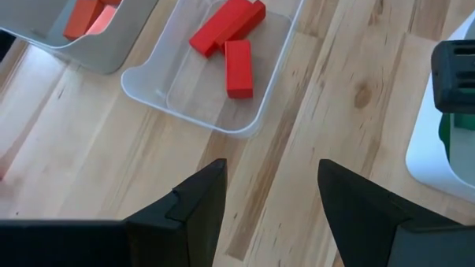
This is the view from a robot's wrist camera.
Prompt: Is the orange cube located at (88, 8) within a 32 inches straight-line reach from the fingertips of the gripper? (Y/N)
Response: Y

Prompt: For a robot that picked up the orange cube located at (88, 8), which way would it carry it to reach the red block located at (239, 57), left or right in the frame?
Response: right

Prompt: To sit in the horizontal centre of the image, should the white plastic tray located at (468, 147) move right or left?
Response: left

Prompt: From what you can see on screen, is the orange cube located at (88, 8) up or down from the white plastic tray located at (468, 147)?
Response: up

Prompt: Quick question: up or down in the image to get the gripper closer to the red block located at (239, 57)?
Response: up

